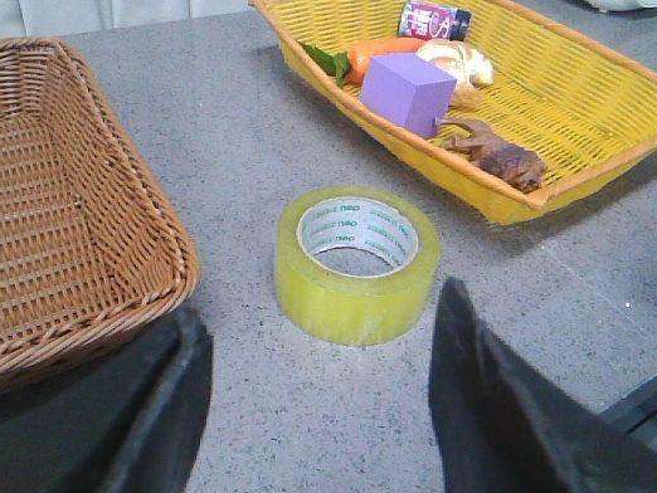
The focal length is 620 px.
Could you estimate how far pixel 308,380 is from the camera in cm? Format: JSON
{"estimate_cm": 38.2}
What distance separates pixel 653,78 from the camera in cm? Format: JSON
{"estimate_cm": 59.4}
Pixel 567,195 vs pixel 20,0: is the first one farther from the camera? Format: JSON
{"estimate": false}
